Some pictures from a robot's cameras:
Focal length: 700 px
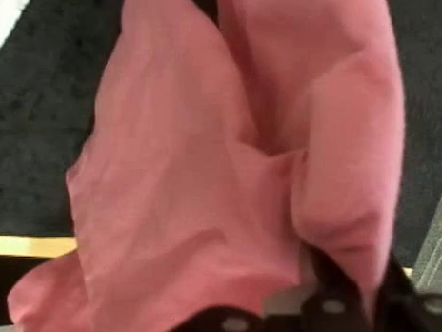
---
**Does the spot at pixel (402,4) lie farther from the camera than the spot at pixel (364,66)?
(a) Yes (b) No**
(a) Yes

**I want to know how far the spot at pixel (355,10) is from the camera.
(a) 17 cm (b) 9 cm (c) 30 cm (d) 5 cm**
(a) 17 cm

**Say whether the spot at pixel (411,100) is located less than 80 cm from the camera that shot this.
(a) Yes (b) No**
(a) Yes

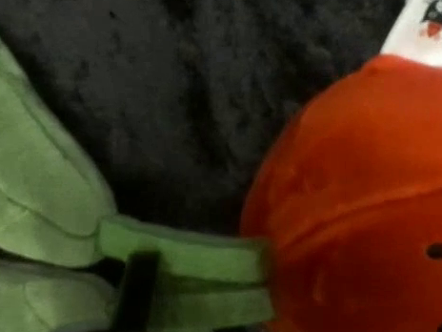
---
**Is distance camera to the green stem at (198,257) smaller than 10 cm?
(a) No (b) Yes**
(a) No

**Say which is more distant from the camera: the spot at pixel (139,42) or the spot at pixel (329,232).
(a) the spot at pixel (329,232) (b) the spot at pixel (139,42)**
(b) the spot at pixel (139,42)

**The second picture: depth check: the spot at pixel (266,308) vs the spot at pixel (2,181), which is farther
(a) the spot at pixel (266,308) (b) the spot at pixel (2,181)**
(b) the spot at pixel (2,181)

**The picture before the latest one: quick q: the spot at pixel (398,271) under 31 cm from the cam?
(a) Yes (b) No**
(a) Yes

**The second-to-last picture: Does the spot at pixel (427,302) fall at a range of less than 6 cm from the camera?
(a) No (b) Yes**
(a) No

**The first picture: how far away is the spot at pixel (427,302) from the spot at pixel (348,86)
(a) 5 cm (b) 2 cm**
(a) 5 cm

